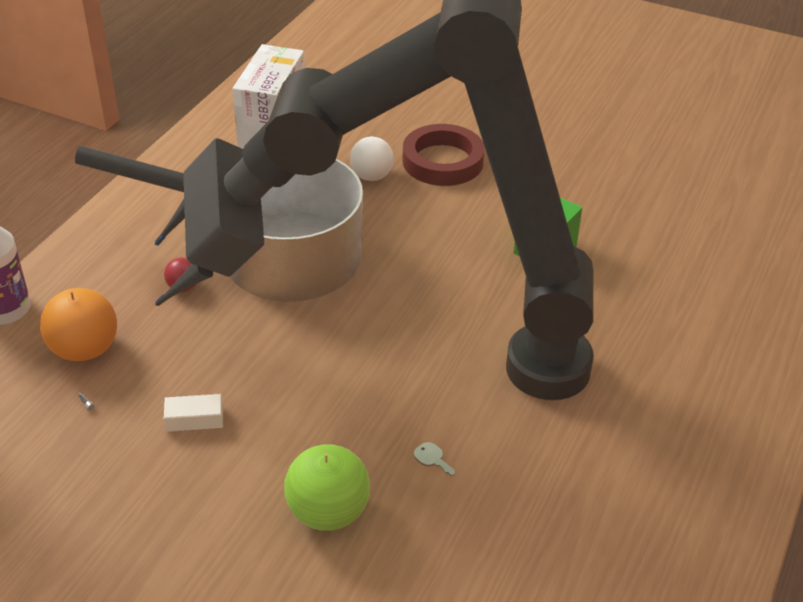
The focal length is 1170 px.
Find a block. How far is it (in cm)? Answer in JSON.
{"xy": [193, 412], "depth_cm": 119.3}
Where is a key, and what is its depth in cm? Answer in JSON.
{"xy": [432, 456], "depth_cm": 117.9}
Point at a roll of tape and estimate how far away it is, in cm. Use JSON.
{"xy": [439, 170], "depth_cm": 150.4}
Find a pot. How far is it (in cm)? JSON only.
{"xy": [283, 216], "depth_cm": 146.0}
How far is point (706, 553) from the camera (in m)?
1.10
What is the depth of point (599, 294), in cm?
136.8
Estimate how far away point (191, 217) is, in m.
1.16
